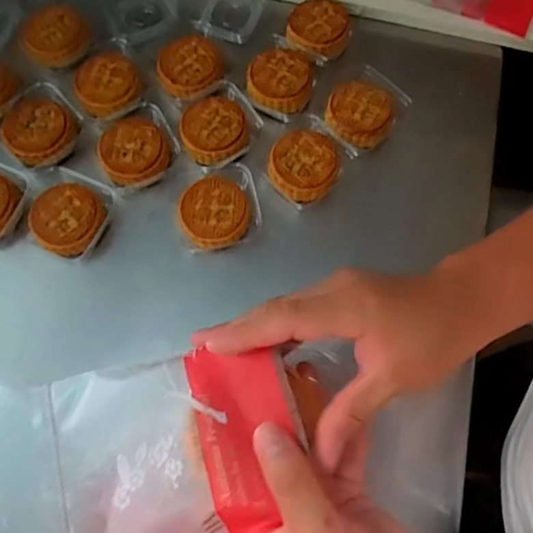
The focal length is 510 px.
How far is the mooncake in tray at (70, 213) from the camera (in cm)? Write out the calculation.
Endpoints: (88, 177), (54, 254)
Actual size: about 8.0 cm
Size in the image = sqrt((88 - 54)^2 + (254 - 177)^2) = 84 px
Distance from the camera = focal length * actual size / size in the image = 510 * 8.0 / 84 = 48.6 cm
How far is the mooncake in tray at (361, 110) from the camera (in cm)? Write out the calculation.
Endpoints: (387, 79), (335, 139)
Actual size: about 8.2 cm
Size in the image = sqrt((387 - 335)^2 + (139 - 79)^2) = 79 px
Distance from the camera = focal length * actual size / size in the image = 510 * 8.2 / 79 = 52.9 cm
